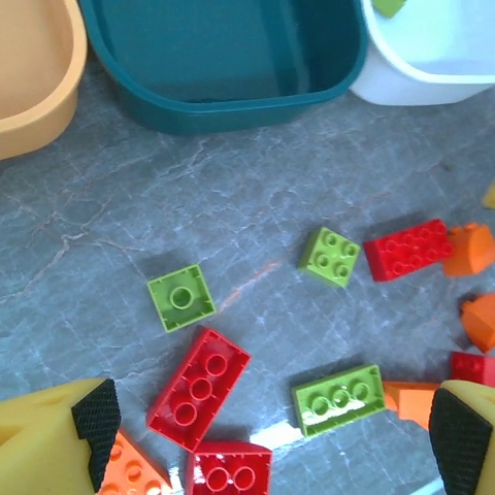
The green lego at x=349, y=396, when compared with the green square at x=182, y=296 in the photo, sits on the right.
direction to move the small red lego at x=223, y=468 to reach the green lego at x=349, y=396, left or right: right
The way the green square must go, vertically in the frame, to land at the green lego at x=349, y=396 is down.
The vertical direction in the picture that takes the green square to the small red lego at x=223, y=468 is down.
